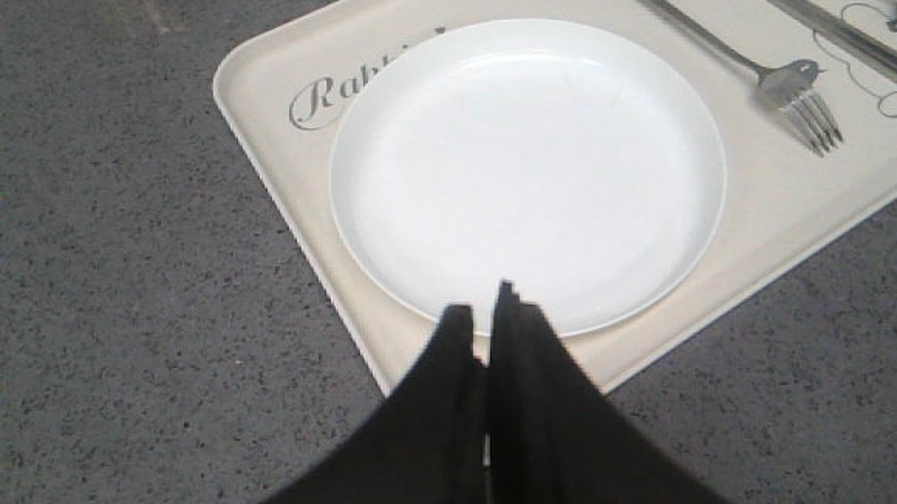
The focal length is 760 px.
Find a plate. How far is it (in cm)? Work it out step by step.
Position in the image: (525, 166)
Edges: (329, 164), (725, 187)
Size in pixels = sqrt((725 - 329)^2 + (187 - 164)^2) = 397 px
Actual size ≈ 18.3 cm
Distance from the camera = focal length * actual size / size in pixels = 760 * 18.3 / 397 = 35.0 cm
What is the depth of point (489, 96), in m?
0.399
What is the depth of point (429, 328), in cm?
33.7
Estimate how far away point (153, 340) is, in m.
0.330
